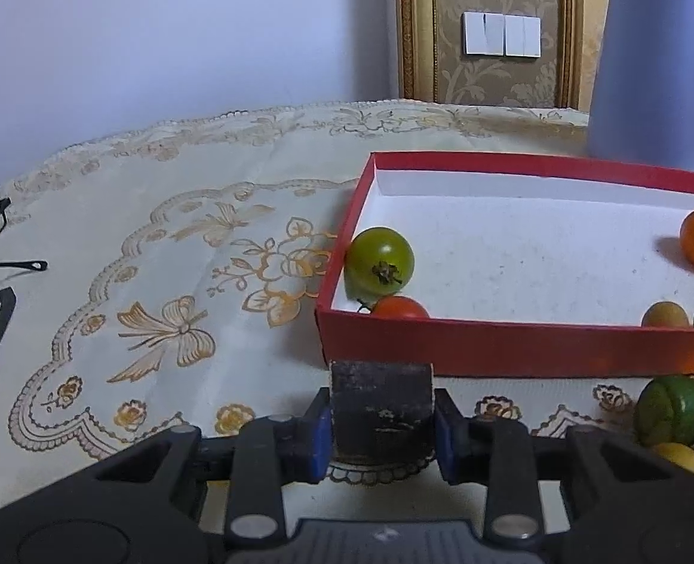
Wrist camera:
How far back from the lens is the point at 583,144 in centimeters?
43.6 centimeters
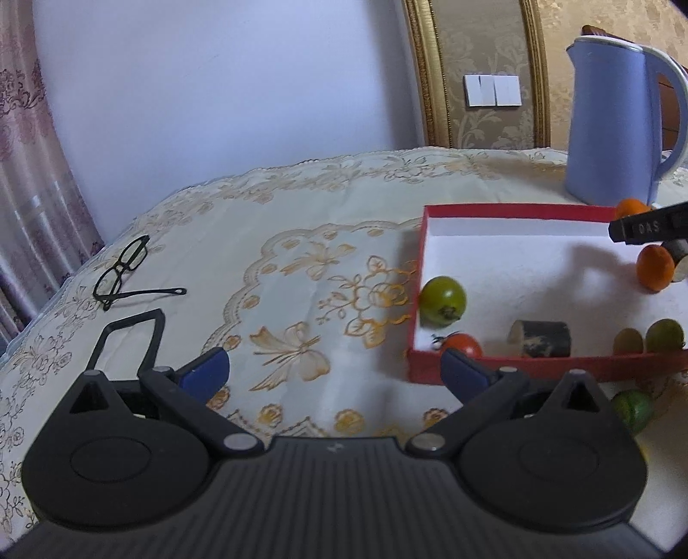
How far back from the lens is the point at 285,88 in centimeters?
79.0 centimeters
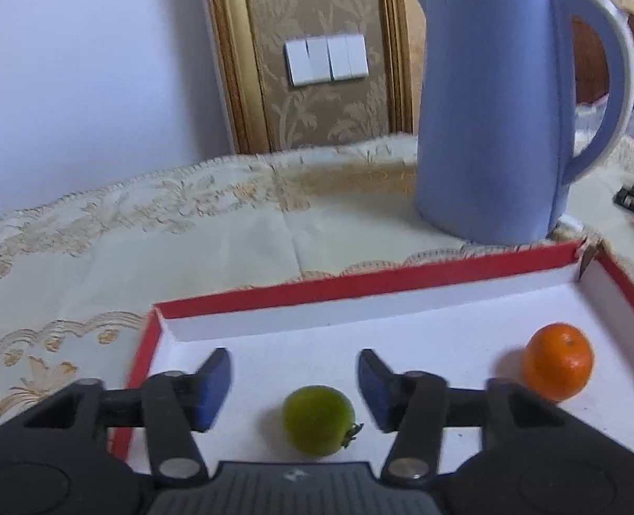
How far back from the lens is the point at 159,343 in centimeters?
23.0 centimeters
